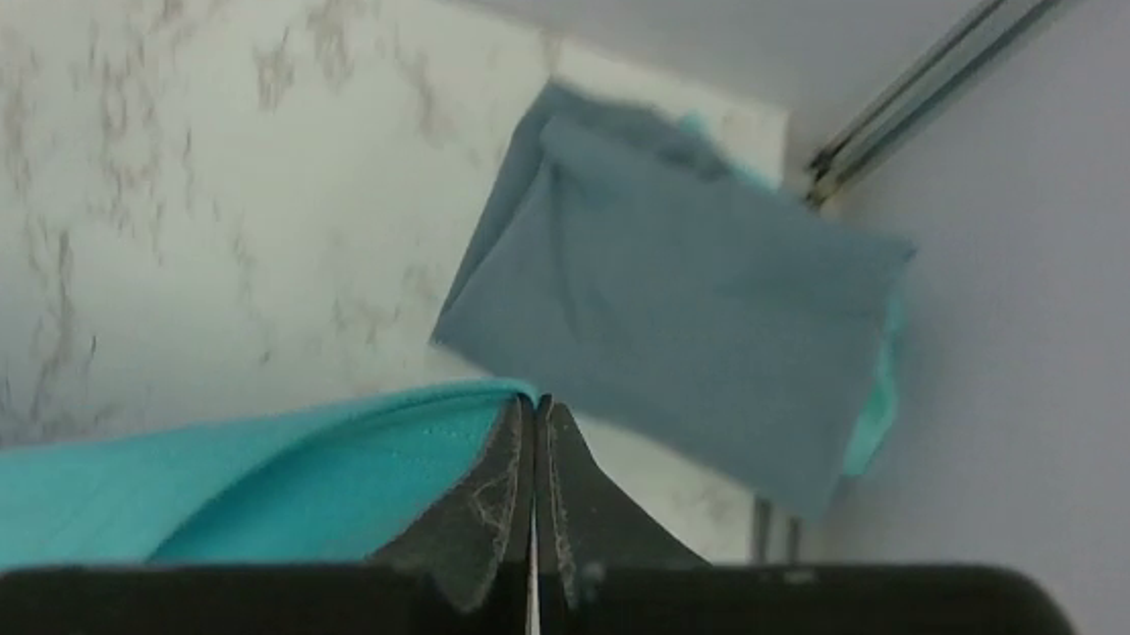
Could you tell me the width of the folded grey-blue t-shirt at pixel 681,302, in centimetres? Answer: 17.8
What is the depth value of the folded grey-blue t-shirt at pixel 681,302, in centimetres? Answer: 48.2
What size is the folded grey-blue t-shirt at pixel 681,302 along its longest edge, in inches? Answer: 11.1
